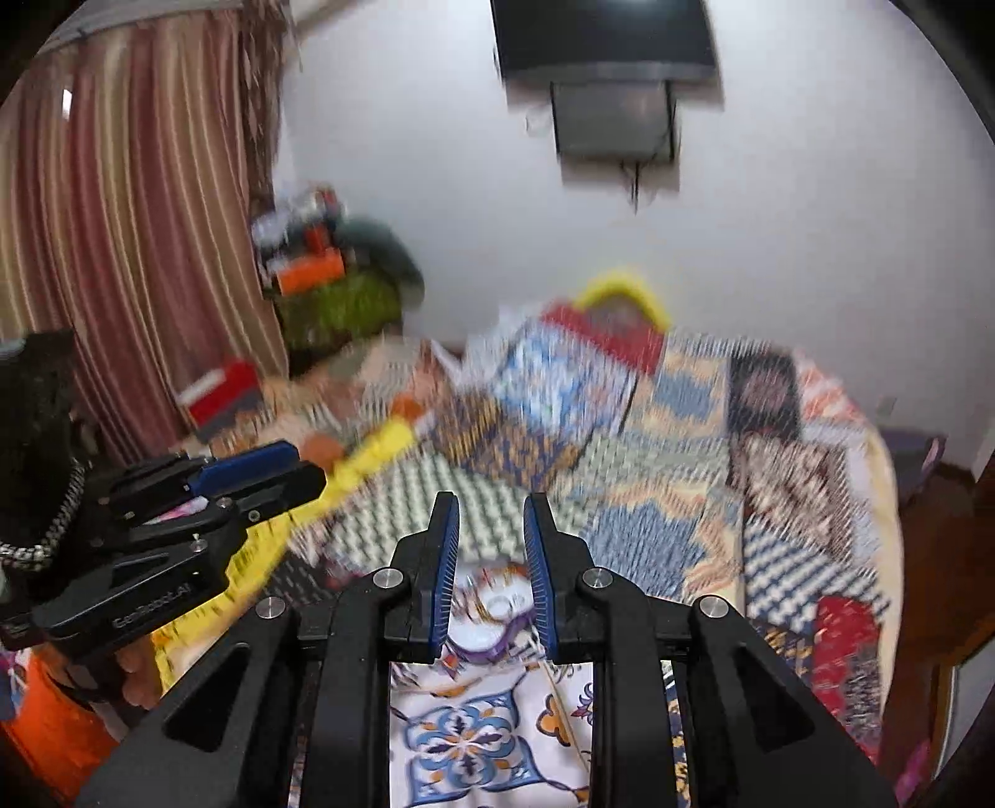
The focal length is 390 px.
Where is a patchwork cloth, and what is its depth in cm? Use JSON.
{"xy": [558, 383], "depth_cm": 59.6}
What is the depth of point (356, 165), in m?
1.473
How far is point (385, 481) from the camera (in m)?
0.492
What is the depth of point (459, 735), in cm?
19.4
